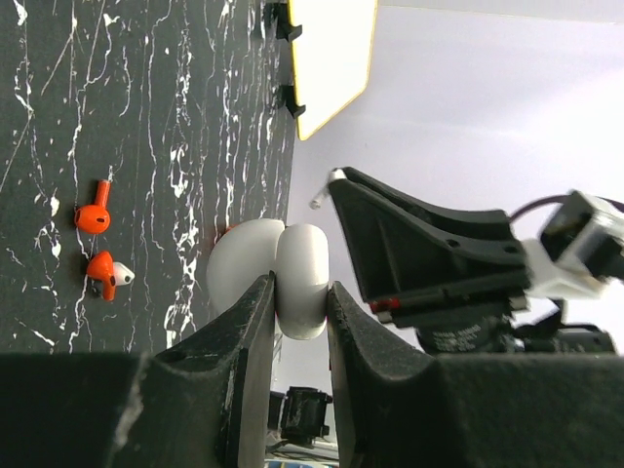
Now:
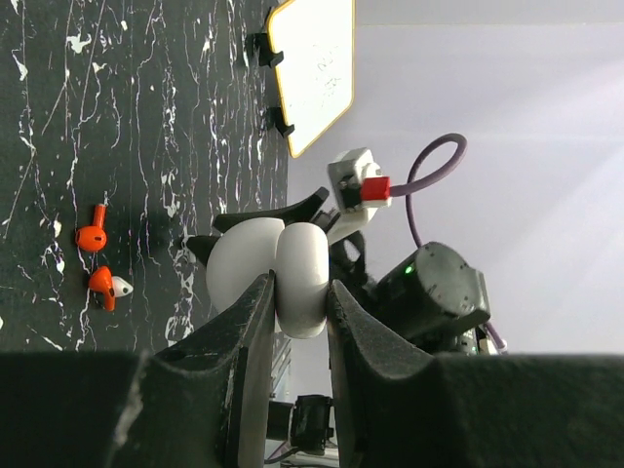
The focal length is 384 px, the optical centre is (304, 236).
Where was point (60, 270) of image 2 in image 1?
[56, 254]
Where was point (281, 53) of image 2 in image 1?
[300, 26]
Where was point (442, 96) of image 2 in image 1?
[459, 87]
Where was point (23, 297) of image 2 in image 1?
[12, 286]
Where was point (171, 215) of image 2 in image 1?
[177, 196]
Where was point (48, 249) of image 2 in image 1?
[43, 229]
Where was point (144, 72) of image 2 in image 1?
[160, 32]
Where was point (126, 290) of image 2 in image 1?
[128, 278]
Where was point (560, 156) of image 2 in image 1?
[573, 160]
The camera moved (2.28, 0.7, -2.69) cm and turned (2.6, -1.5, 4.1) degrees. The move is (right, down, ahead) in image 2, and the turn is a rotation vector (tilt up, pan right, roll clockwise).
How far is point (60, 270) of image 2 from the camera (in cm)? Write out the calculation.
Match in image 1: (56, 254)
Lens distortion: small
Corrected for the turn = (56, 254) rotated by (-2.6, 1.5, -4.1) degrees = (72, 288)
Shift in y = 288 − 270 = 18 px
Pixels from centre = 288 − 236 = 52 px
Depth = (focal length × move down − pixels from centre × move ahead) ÷ shift = (384 × 0.7 − 52 × (-2.69)) ÷ 18 = (268.8 − (-139.88)) ÷ 18 = 408.68 ÷ 18 = 22.7 cm
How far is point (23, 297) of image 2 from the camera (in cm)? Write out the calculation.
Match in image 1: (12, 286)
Lens distortion: small
Corrected for the turn = (12, 286) rotated by (-2.6, 1.5, -4.1) degrees = (30, 323)
Shift in y = 323 − 297 = 26 px
Pixels from centre = 323 − 236 = 87 px
Depth = (focal length × move down − pixels from centre × move ahead) ÷ shift = (384 × 0.7 − 87 × (-2.69)) ÷ 26 = (268.8 − (-234.03)) ÷ 26 = 502.83 ÷ 26 = 19.3 cm
